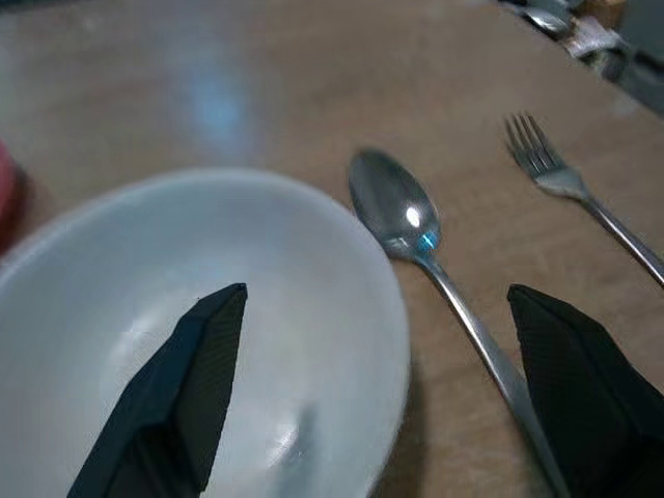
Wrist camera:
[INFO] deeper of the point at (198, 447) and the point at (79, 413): The point at (79, 413)
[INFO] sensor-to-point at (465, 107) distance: 28.0 cm
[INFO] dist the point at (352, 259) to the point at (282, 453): 7.1 cm
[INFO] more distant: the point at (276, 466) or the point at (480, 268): The point at (480, 268)
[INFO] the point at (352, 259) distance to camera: 14.5 cm
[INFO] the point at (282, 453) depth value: 14.6 cm
